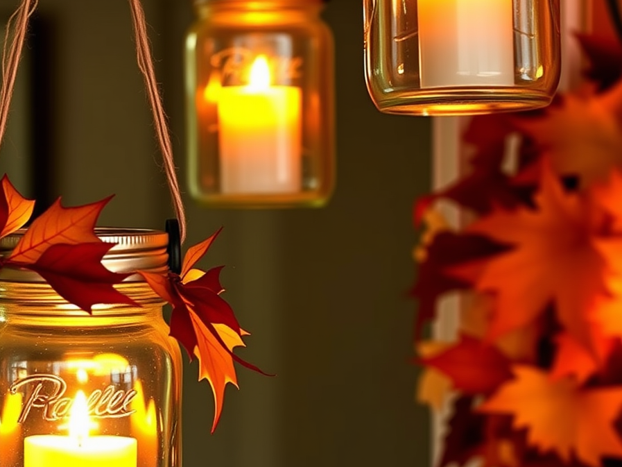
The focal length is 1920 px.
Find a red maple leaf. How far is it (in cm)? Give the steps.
Position in the image: (202, 321)
Opposite edges: (186, 253), (215, 428)
Size in pixels = sqrt((215 - 186)^2 + (428 - 253)^2) = 177 px
Physical size ≈ 6.4 cm
Distance = focal length * physical size / size in pixels = 1920 * 6.4 / 177 = 69.4 cm
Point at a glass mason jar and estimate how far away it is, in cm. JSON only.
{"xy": [78, 440], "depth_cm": 72.0}
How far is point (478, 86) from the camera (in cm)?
74.6
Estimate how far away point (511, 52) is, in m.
0.76
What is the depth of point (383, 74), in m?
0.76
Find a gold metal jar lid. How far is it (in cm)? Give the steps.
Position in the image: (114, 259)
Opposite edges: (0, 269), (167, 247)
Size in pixels = sqrt((167 - 0)^2 + (269 - 247)^2) = 168 px
Physical size ≈ 6.1 cm
Distance = focal length * physical size / size in pixels = 1920 * 6.1 / 168 = 69.7 cm
